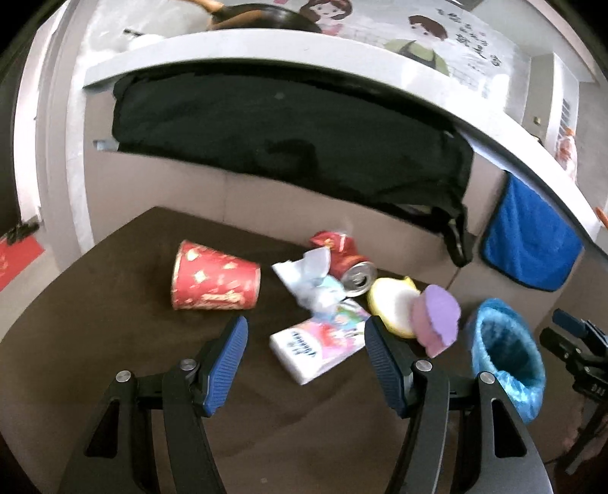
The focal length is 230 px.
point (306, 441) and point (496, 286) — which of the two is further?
point (496, 286)

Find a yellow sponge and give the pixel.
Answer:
(393, 304)

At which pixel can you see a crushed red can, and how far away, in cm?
(348,262), 28.6 cm

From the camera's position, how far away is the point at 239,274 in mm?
225

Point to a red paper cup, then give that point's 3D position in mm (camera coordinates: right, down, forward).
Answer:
[215, 276], at (-85, 19, 210)

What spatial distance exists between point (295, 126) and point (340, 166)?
3.33 inches

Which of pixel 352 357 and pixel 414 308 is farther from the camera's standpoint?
pixel 414 308

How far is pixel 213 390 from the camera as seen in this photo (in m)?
0.066

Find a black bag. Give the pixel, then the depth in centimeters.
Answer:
[285, 144], 30.0 centimeters

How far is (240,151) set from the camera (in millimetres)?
315

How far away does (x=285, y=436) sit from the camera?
148mm

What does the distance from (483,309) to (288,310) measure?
0.377 m

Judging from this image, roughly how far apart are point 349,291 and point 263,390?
17.0cm

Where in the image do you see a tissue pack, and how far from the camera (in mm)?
(319, 342), 207 mm

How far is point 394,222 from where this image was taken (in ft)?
1.146

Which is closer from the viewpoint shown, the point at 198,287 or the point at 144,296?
the point at 198,287

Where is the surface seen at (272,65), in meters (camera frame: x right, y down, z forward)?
(-0.047, -0.278, 0.254)

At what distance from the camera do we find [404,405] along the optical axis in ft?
0.202

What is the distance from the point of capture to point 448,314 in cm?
25.8

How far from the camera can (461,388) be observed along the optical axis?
0.062 m

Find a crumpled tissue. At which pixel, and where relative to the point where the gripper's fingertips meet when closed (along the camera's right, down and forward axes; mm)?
(310, 279), offset (7, -8, 146)

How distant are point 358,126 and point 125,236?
1.276 ft

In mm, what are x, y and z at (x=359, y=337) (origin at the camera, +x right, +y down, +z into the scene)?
(56, 82, 225)
